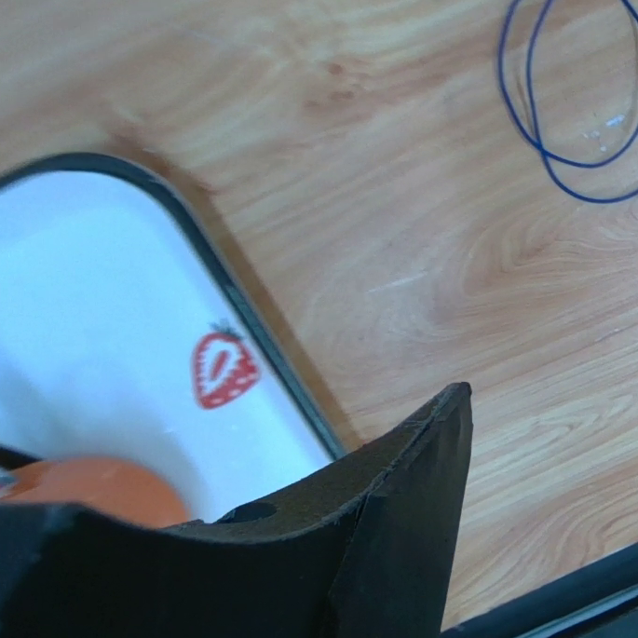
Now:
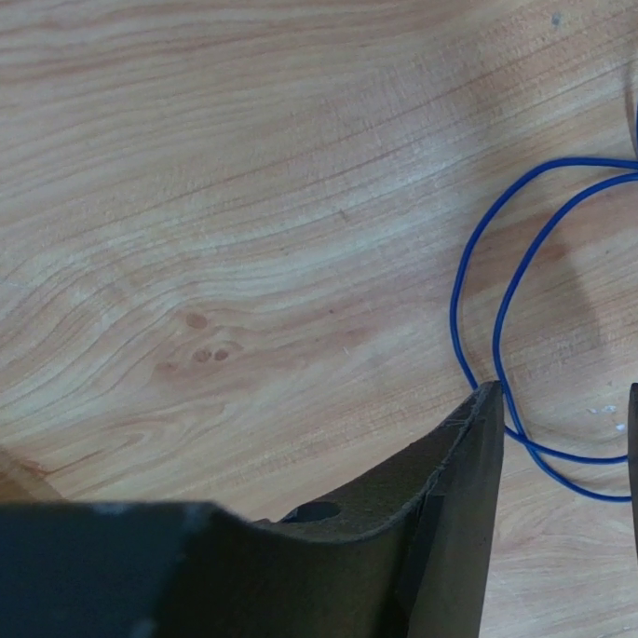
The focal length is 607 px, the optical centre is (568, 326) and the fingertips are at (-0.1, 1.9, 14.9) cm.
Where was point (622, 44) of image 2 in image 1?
out of view
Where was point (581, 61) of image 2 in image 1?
out of view
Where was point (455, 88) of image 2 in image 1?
out of view
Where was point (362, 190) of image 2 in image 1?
out of view
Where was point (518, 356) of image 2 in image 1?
[538, 94]
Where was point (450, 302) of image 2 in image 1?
[497, 55]
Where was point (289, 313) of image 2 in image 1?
[396, 63]
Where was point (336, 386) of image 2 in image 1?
[422, 118]
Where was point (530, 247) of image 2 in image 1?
[538, 20]
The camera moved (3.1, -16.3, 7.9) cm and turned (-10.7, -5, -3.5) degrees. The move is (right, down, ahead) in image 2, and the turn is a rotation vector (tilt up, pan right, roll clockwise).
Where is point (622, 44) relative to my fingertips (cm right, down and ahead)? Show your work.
In image 1: out of view, so can't triangulate
Estimated depth ≈ 13.8 cm
Right of the camera = (x − centre x) × depth ÷ focal length = (622 − 568) × 13.8 ÷ 607 = 1.2 cm
Down from the camera = (y − centre y) × depth ÷ focal length = (44 − 326) × 13.8 ÷ 607 = -6.4 cm
From the fingertips = (right, down, depth) − fingertips = (1.2, -6.4, 13.8) − (-0.1, 1.9, 14.9) = (1.3, -8.3, -1.1) cm
Between the fingers? no
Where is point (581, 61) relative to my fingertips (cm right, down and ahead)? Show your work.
In image 1: out of view, so can't triangulate
Estimated depth ≈ 14.0 cm
Right of the camera = (x − centre x) × depth ÷ focal length = (581 − 568) × 14.0 ÷ 607 = 0.3 cm
Down from the camera = (y − centre y) × depth ÷ focal length = (61 − 326) × 14.0 ÷ 607 = -6.1 cm
From the fingertips = (right, down, depth) − fingertips = (0.3, -6.1, 14.0) − (-0.1, 1.9, 14.9) = (0.4, -8.0, -0.9) cm
Between the fingers? no
